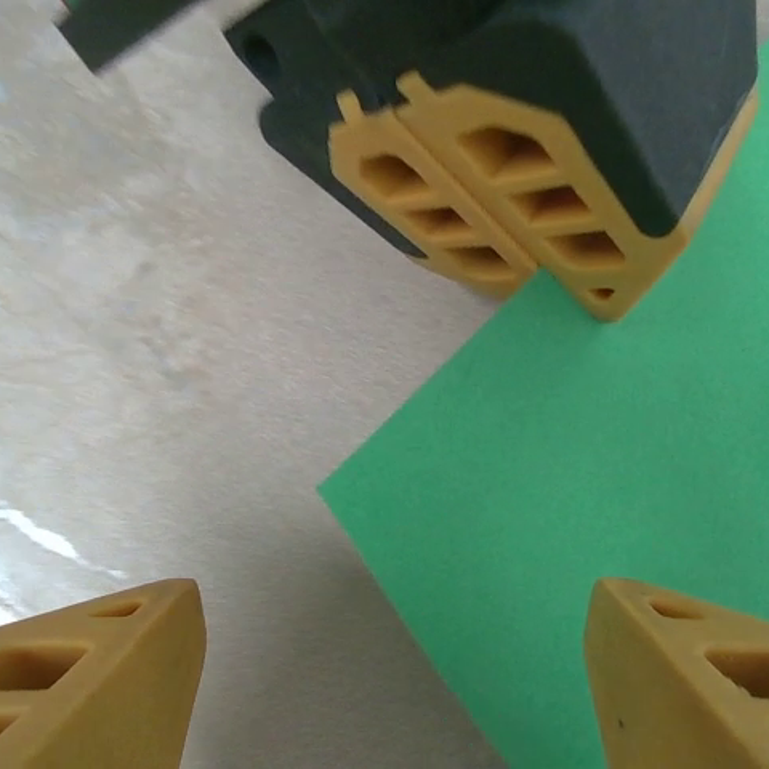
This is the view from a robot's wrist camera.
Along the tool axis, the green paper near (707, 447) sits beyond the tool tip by 45 mm.
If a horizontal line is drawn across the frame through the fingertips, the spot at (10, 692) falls below it.
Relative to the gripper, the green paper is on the right.
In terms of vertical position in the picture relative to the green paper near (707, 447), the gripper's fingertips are further down.
